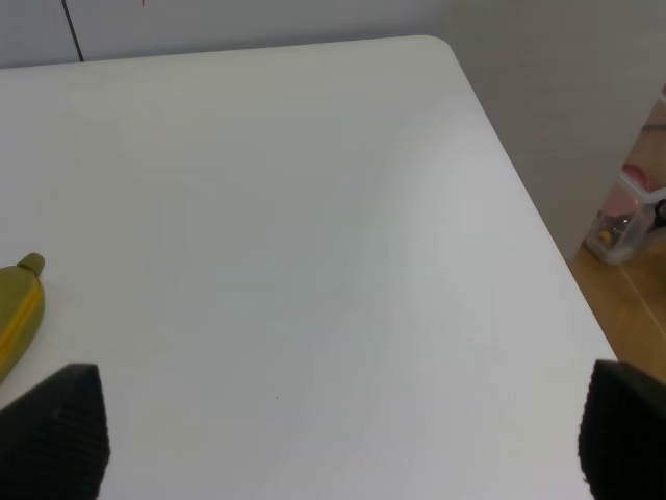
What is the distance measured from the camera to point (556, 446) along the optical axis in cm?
41.5

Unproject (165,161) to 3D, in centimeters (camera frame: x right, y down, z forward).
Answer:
(-15.4, -8.1, 58.1)

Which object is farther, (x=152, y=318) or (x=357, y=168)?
(x=357, y=168)

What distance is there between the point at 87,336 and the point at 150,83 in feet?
1.008

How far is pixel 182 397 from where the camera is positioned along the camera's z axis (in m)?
0.429

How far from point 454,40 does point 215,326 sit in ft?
1.697

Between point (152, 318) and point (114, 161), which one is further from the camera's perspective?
point (114, 161)

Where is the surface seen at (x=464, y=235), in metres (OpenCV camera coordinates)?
(0.109, -0.012, 0.533)

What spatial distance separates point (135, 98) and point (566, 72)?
1.926 ft

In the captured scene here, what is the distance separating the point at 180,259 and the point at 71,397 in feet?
1.366

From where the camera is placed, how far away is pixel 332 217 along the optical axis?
54.3 cm

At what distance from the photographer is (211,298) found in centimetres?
48.3

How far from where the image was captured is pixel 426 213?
0.549 meters

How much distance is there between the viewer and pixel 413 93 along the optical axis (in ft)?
2.173

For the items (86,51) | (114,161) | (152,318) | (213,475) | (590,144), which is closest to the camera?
(213,475)

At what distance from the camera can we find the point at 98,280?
1.609 feet

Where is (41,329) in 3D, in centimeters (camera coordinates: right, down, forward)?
(-21.2, 5.7, 46.1)

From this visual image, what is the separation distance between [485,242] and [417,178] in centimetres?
9.0

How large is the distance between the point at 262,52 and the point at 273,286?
1.069ft

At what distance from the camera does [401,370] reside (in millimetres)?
448

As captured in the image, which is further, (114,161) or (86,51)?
(86,51)

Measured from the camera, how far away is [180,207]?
544mm

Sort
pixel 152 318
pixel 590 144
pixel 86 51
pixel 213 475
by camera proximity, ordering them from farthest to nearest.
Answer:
pixel 590 144 > pixel 86 51 > pixel 152 318 > pixel 213 475
